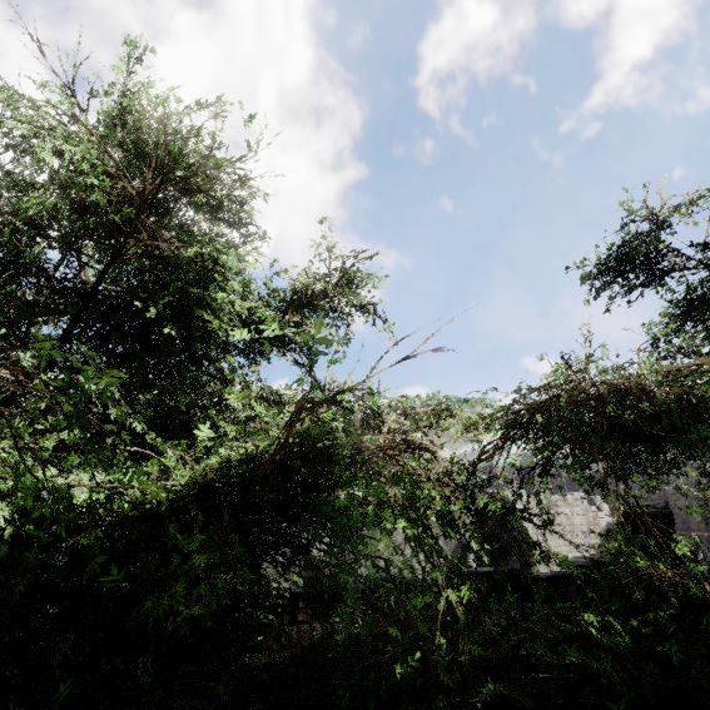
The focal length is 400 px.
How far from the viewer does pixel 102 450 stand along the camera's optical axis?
45.3 inches

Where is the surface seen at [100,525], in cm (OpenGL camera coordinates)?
(-146, -98, -220)

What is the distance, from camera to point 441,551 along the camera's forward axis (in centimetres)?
306

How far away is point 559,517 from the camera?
2815 centimetres

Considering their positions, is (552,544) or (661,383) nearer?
(661,383)

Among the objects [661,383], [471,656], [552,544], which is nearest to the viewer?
[661,383]

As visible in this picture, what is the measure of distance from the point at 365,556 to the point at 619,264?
5884 millimetres

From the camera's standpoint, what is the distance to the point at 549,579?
8355 millimetres

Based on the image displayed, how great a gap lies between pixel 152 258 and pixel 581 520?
32701 millimetres

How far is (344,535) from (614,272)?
230 inches

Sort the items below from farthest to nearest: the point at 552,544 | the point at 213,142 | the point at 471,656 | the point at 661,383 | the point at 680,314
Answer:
the point at 552,544 → the point at 680,314 → the point at 471,656 → the point at 213,142 → the point at 661,383

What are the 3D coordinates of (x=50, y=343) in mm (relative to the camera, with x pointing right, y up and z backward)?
(-867, 32, -1111)

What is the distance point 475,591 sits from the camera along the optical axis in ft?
26.5

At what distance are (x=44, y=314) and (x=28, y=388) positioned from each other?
1687mm

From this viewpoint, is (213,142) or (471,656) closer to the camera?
(213,142)

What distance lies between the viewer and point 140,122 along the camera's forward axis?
3.14 meters

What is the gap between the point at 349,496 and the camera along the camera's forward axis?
9.06 ft

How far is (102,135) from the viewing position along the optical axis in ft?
14.4

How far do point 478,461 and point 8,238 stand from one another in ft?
14.8

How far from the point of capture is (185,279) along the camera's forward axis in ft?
14.7

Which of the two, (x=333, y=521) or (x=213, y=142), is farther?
(x=213, y=142)

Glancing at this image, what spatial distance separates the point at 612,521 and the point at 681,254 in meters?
29.5

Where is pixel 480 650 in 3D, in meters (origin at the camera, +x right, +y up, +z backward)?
(0.84, -2.00, -2.65)
